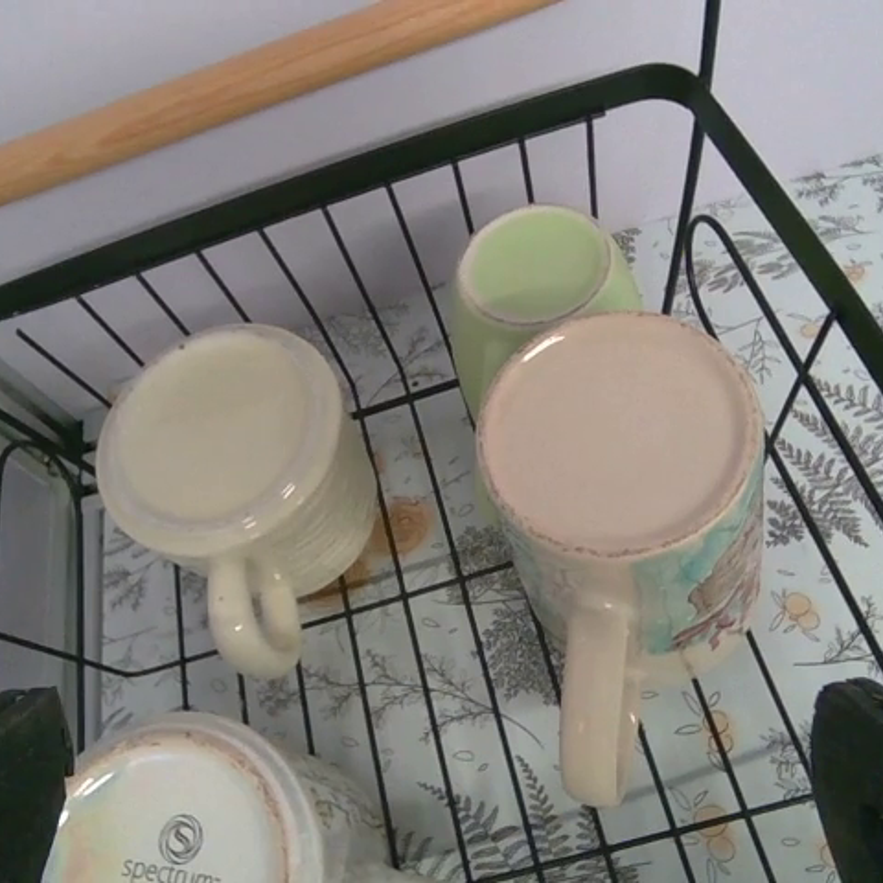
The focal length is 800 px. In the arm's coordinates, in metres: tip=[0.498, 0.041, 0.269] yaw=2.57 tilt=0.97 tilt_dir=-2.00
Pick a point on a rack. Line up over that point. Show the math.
Rack: at (278, 199)
Going straight down, the gripper lands at: (570, 844)
Offset right in the picture ≈ -0.078 m
Offset up in the picture ≈ 0.210 m
Picture right, in the arm's axes = (cos(yaw), sin(yaw)) = (cos(2.57), sin(2.57)) = (-0.841, 0.541)
Picture up, in the arm's axes = (-sin(yaw), cos(yaw)) = (-0.541, -0.841)
Move = offset right · picture right + offset up · picture up = -0.078 · (-0.841, 0.541) + 0.210 · (-0.541, -0.841) = (-0.048, -0.219) m
New position = tip + move = (0.498, 0.041) + (-0.048, -0.219) = (0.450, -0.178) m
Distance to move = √((-0.048)² + (-0.219)²) = 0.224 m
Already lined up (within 0.02 m)? 0.224 ≥ 0.02, so no
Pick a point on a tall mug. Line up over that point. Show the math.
Tall mug: at (620, 460)
Going straight down, the gripper lands at: (570, 844)
Offset right in the picture ≈ 0.031 m
Offset up in the picture ≈ 0.081 m
Picture right, in the arm's axes = (cos(yaw), sin(yaw)) = (cos(2.57), sin(2.57)) = (-0.841, 0.541)
Picture up, in the arm's axes = (-sin(yaw), cos(yaw)) = (-0.541, -0.841)
Move = offset right · picture right + offset up · picture up = 0.031 · (-0.841, 0.541) + 0.081 · (-0.541, -0.841) = (-0.070, -0.051) m
New position = tip + move = (0.498, 0.041) + (-0.070, -0.051) = (0.428, -0.010) m
Distance to move = √((-0.070)² + (-0.051)²) = 0.087 m
Already lined up (within 0.02 m)? 0.087 ≥ 0.02, so no
